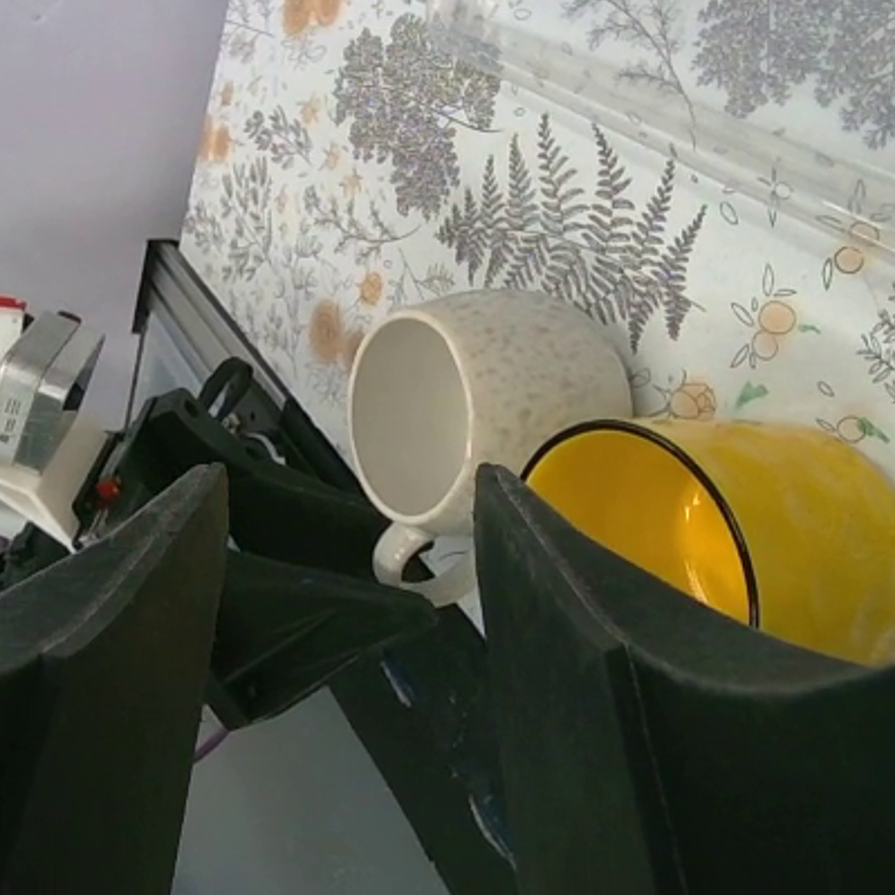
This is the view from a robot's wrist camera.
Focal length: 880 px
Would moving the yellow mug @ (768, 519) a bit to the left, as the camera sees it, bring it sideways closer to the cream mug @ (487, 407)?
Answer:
Yes.
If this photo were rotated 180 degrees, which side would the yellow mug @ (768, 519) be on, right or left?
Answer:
Left.
